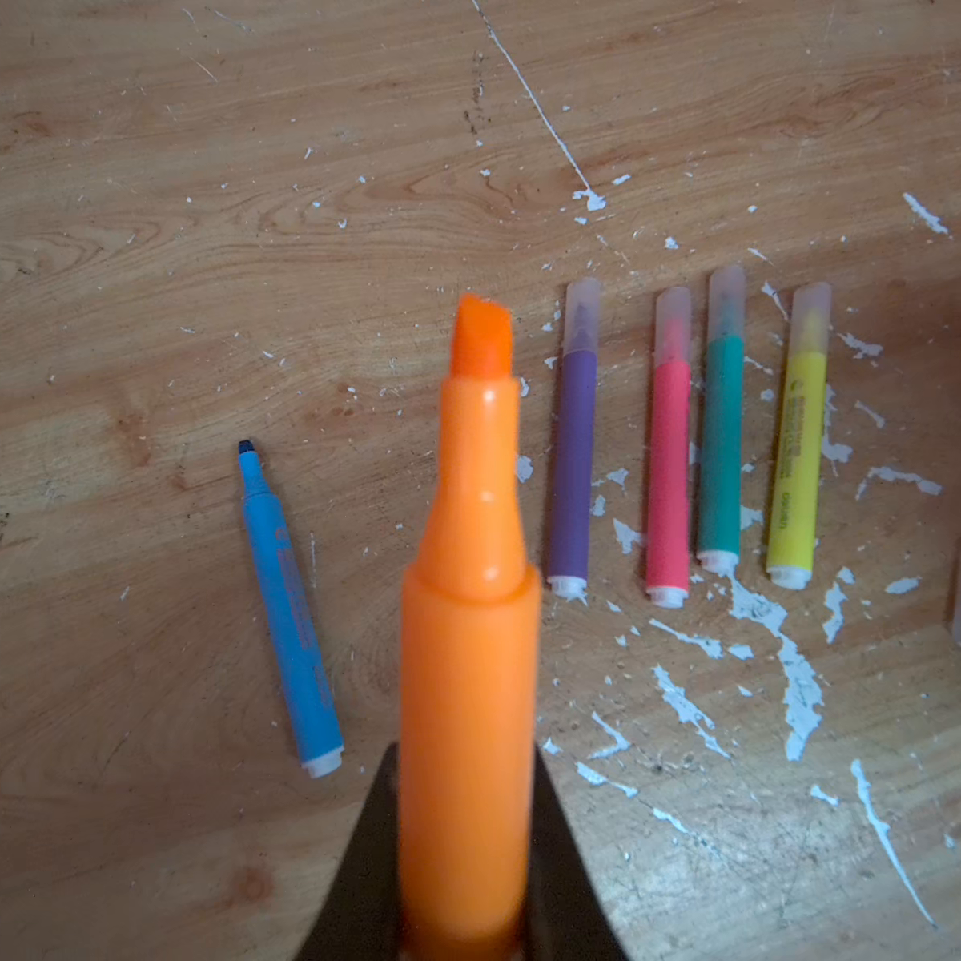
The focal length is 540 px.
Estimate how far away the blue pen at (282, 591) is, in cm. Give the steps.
Real span ~ 12.3 cm
Edges: (245, 440), (327, 774)
Span in pixels = sqrt((327 - 245)**2 + (774 - 440)**2) = 344 px
Depth = focal length * real span / span in pixels = 540 * 12.3 / 344 = 19.3 cm
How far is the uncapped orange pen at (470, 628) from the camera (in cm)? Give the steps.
Real span ~ 1.4 cm
Edges: (401, 626), (539, 630)
Span in pixels = sqrt((539 - 401)**2 + (630 - 626)**2) = 138 px
Depth = focal length * real span / span in pixels = 540 * 1.4 / 138 = 5.5 cm
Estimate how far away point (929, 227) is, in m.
0.279
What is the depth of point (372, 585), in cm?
21.7
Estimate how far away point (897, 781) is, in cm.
20.0
